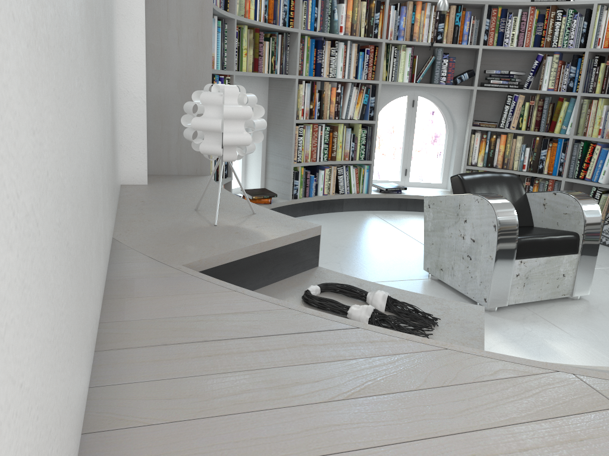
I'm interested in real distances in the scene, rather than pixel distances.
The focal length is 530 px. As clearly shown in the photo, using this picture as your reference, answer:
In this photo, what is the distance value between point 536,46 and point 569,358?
3.28m

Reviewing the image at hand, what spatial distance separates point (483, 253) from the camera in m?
3.04

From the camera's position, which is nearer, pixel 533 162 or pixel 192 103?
pixel 192 103

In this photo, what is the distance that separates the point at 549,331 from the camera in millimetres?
2870

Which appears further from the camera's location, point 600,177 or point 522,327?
point 600,177

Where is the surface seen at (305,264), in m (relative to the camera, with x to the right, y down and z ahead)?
(0.01, 0.21, 2.07)

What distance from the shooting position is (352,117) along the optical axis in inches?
200

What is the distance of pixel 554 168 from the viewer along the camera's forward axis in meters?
4.95

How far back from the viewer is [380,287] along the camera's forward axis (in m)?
1.96

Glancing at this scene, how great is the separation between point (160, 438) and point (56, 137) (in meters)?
0.49

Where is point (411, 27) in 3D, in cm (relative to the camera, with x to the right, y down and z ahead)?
(102, -176, 500)

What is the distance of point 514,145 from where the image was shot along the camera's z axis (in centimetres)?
510

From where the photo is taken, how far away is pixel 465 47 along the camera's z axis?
5.01m

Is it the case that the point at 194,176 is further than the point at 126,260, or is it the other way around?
the point at 194,176

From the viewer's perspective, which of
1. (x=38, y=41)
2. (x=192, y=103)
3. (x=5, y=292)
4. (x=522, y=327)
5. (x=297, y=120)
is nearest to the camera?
(x=5, y=292)

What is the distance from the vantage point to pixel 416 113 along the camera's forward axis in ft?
18.4

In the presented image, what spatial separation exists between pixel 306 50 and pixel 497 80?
6.19 ft

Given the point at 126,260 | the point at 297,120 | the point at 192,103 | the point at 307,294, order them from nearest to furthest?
the point at 126,260 → the point at 307,294 → the point at 192,103 → the point at 297,120

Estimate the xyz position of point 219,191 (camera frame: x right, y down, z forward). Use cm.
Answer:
(-33, -8, 204)

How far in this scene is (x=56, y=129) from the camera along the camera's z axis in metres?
0.63

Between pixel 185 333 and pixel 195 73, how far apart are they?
6.53 feet

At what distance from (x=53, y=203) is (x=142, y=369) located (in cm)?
52

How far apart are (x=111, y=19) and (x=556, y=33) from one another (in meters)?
4.16
